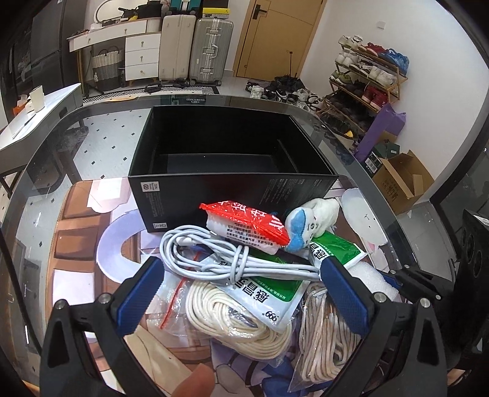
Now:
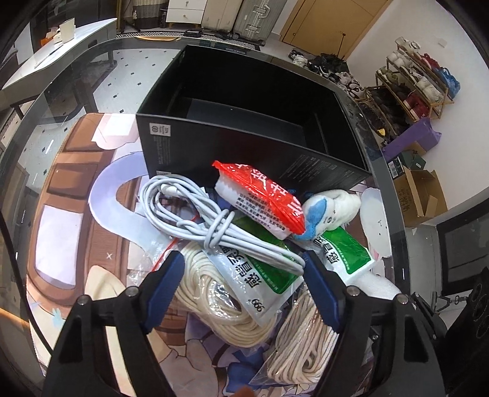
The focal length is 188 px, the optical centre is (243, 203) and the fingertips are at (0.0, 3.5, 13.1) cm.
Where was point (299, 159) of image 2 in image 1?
[270, 184]
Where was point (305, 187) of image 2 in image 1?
[284, 206]
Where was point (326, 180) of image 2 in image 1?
[300, 194]
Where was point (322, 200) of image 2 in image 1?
[300, 211]
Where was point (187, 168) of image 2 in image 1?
[179, 215]
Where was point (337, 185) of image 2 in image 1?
[311, 196]
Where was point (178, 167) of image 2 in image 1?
[170, 216]
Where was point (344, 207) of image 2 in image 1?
[323, 212]
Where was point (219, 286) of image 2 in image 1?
[231, 309]
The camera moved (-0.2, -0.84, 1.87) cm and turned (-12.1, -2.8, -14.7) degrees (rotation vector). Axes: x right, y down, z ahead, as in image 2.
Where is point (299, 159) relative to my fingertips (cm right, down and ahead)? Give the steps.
Same point in image 1: (270, 184)
Lens distortion: small
Without the rotation = (270, 184) rotated by (12.1, 2.8, 14.7) degrees = (290, 152)
Shift in x = 290 - 299 = -9 px, too small to triangulate
Depth by eye ≈ 11.5 cm
Right of the camera ≈ 3.6 cm
Down from the camera ≈ -2.8 cm
Offset = (right, down, depth) - fingertips = (3.6, -2.8, 11.5) - (0.0, 3.5, 13.1) = (3.6, -6.3, -1.6) cm
Between the fingers? no
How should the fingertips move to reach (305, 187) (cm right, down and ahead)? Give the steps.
Same point in image 1: (284, 206)
Lens distortion: small
Without the rotation = (284, 206) rotated by (12.1, 2.8, 14.7) degrees = (297, 178)
Shift in y = 178 - 187 = -9 px, too small to triangulate
Depth by eye ≈ 14.9 cm
Right of the camera ≈ 5.1 cm
Down from the camera ≈ -1.3 cm
Offset = (right, down, depth) - fingertips = (5.1, -1.3, 14.9) - (0.0, 3.5, 13.1) = (5.1, -4.8, 1.8) cm
Between the fingers? no
